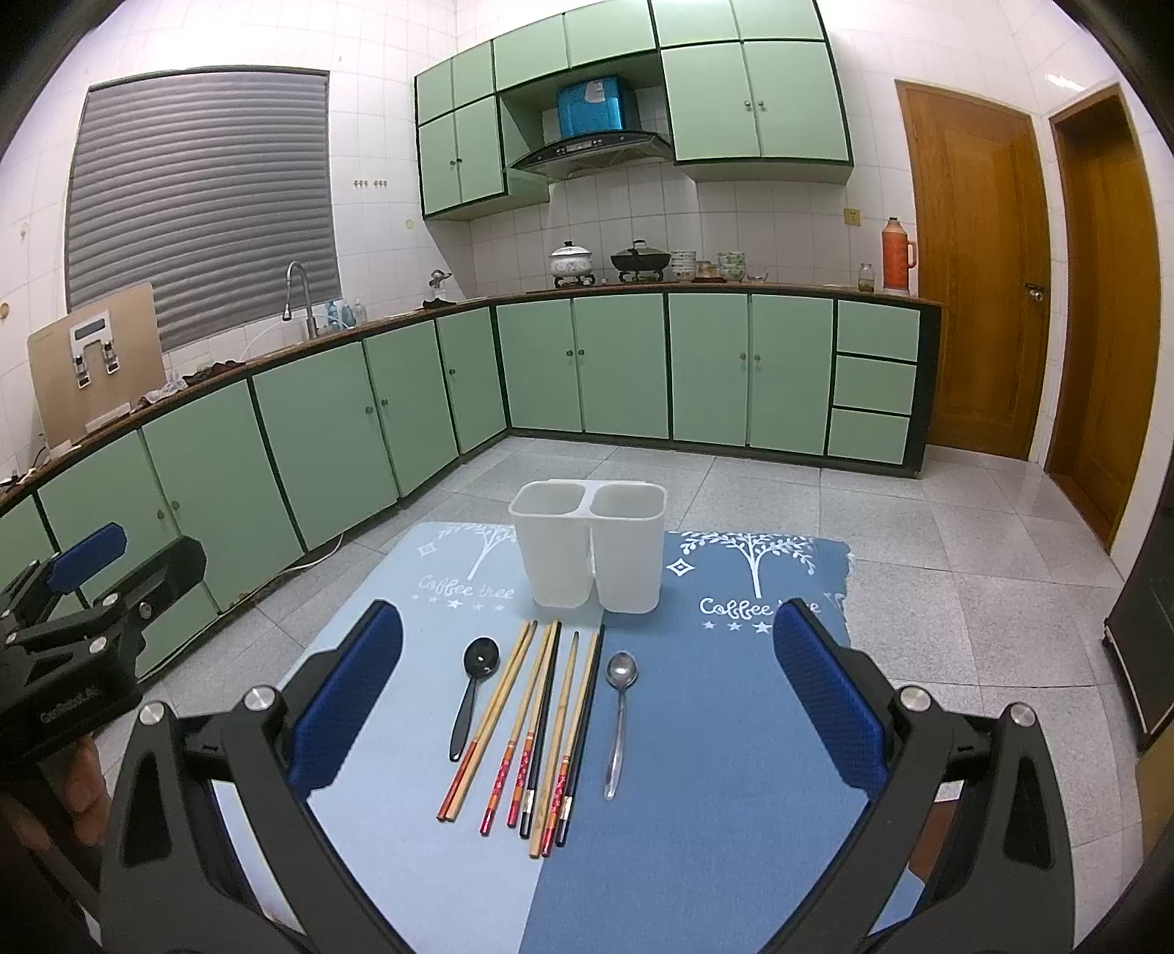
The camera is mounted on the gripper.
Does the white utensil holder at x=564, y=521 measure over 0.06 metres across?

yes

Please state how far the white utensil holder at x=564, y=521 has to travel left/right, up/down and forward/back, in directions relative to the camera, to get to the red-tipped chopstick at x=503, y=770. Measure in m.

left by 0.044 metres, down by 0.188 metres and back by 0.124 metres

As seen in the frame, should the white utensil holder at x=564, y=521 be carried up or down to reach the black chopstick at x=593, y=674?

down

